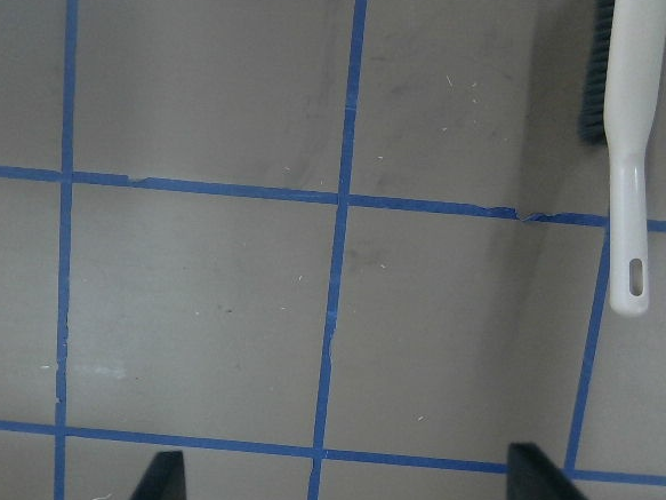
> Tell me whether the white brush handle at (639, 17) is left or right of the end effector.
right
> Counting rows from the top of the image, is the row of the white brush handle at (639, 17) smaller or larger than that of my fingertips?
smaller
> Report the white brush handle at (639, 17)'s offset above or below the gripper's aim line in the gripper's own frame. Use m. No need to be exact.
0.22 up
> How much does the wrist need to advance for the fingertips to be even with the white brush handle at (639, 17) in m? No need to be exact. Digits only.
0.25
